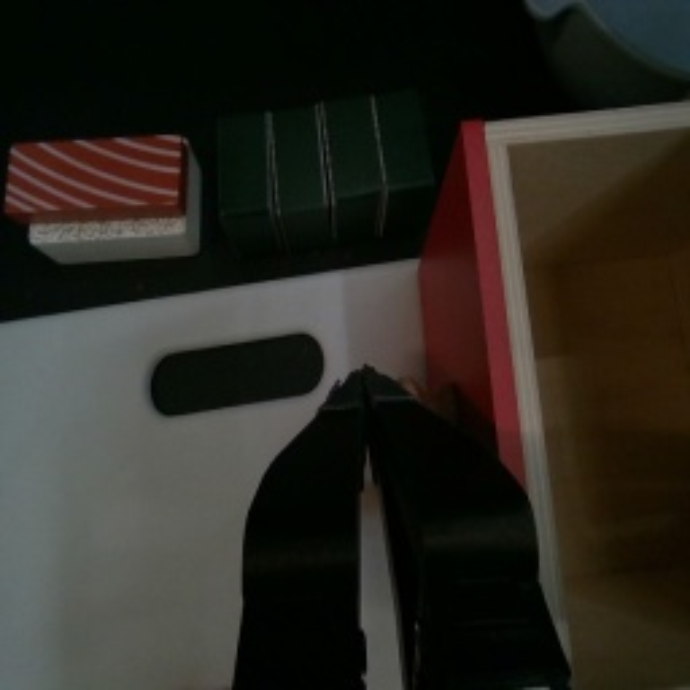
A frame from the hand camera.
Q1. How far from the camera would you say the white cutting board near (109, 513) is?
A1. I'd say 19 cm.

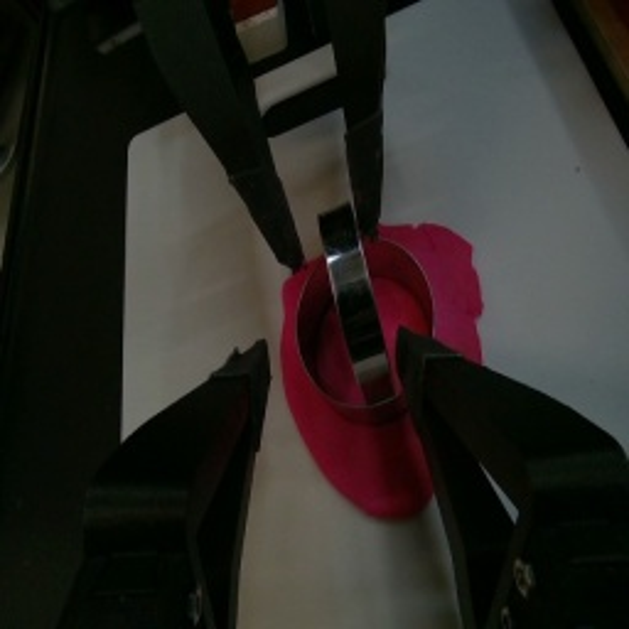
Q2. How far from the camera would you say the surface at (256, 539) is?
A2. I'd say 19 cm.

